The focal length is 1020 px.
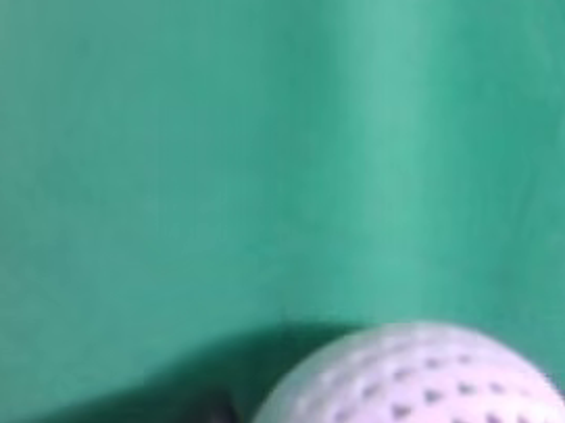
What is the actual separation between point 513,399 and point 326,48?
0.056 m

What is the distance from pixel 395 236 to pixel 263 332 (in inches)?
0.89

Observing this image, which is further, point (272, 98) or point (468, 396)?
point (272, 98)

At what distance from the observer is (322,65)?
138mm

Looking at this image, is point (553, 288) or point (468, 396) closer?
point (468, 396)

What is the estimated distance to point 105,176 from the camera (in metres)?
0.143

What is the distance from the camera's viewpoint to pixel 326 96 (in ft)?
0.454

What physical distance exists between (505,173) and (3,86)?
6.8cm

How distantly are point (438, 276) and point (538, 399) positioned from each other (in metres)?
0.037

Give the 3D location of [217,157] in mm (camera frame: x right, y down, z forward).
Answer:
(-9, -7, 141)

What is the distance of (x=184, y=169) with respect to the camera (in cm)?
14.2

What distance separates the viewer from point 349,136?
0.139 metres

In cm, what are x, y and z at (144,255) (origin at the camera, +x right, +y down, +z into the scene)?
(-1.9, 0.6, 14.4)

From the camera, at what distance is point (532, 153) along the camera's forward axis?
137 mm

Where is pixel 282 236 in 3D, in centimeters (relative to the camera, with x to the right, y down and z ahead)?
(0.0, 0.3, 14.2)

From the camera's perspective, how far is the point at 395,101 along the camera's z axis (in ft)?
0.452

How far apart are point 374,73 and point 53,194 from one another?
4.6 centimetres

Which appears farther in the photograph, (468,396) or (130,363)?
(130,363)

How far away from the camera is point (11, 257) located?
0.146m

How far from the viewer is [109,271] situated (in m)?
0.145
